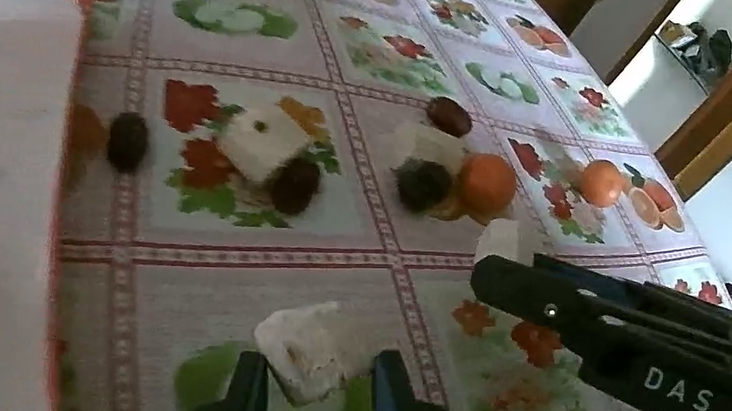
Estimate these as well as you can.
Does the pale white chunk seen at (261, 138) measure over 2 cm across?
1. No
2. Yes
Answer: 2
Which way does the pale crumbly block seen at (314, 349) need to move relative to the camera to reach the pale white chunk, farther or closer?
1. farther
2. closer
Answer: 1
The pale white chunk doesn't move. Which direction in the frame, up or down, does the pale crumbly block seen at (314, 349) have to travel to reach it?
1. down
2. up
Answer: 2
